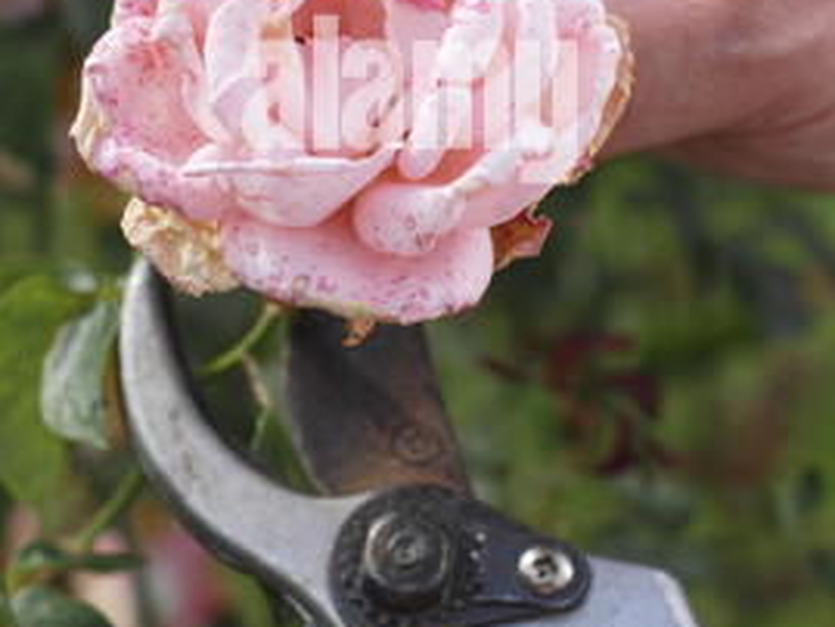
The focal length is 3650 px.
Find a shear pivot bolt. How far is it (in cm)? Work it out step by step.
Location: (408, 560)
Edge pixels: (395, 513), (420, 609)
Size in the image = sqrt((420 - 395)^2 + (609 - 513)^2) = 99 px
Real size: about 1.5 cm
Depth = focal length * real size / size in the image = 3650 * 1.5 / 99 = 55.3 cm
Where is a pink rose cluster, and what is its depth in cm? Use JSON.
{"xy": [349, 66], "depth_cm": 50.9}
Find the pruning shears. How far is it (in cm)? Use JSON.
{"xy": [433, 585], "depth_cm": 56.6}
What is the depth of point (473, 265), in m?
0.507
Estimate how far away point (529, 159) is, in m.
0.497
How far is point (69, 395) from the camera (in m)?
0.594
